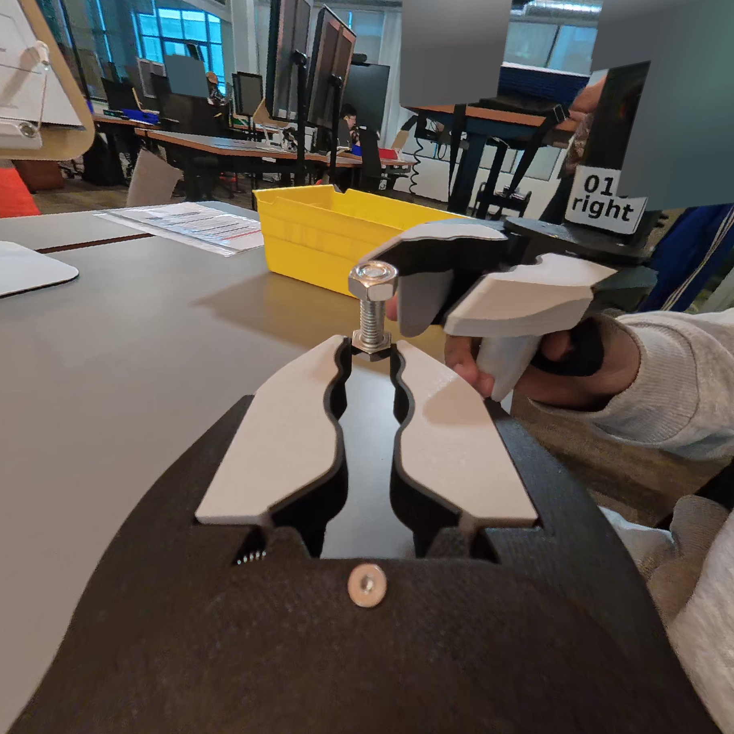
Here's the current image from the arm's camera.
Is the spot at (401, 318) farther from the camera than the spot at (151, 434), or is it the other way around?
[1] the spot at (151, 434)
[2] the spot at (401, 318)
[1]
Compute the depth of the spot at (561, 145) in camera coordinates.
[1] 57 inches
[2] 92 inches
[1]
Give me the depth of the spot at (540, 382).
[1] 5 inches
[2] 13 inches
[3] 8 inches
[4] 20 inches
[3]
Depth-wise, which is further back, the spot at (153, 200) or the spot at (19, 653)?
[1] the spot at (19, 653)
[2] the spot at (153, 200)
[2]
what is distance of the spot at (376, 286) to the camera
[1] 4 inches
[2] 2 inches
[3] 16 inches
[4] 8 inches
[1]
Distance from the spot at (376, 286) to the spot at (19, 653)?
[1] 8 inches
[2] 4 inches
[1]
